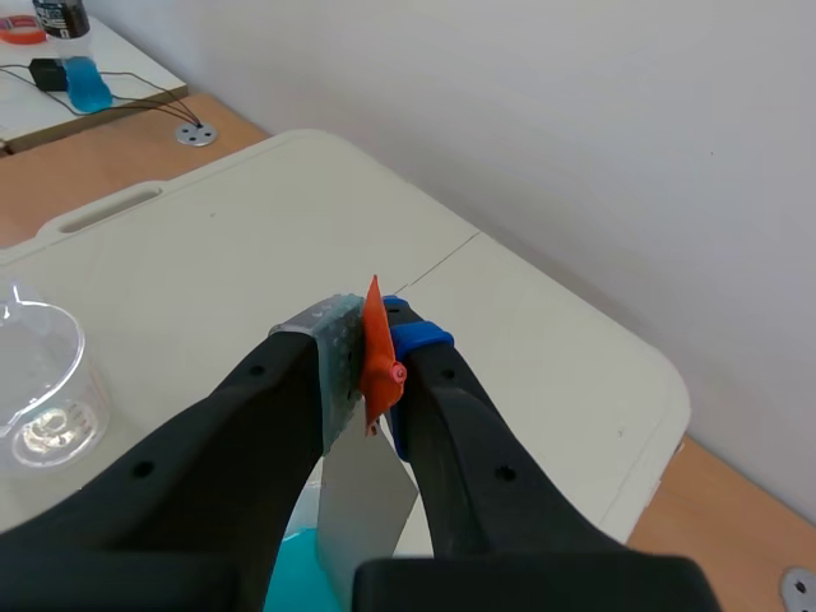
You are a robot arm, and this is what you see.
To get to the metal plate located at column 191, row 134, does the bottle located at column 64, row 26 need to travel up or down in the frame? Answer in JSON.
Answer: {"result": "down"}
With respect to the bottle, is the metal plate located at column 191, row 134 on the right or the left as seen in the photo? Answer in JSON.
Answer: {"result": "right"}
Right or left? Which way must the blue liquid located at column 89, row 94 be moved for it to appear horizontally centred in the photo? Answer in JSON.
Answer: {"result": "right"}
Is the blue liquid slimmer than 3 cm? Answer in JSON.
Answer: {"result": false}
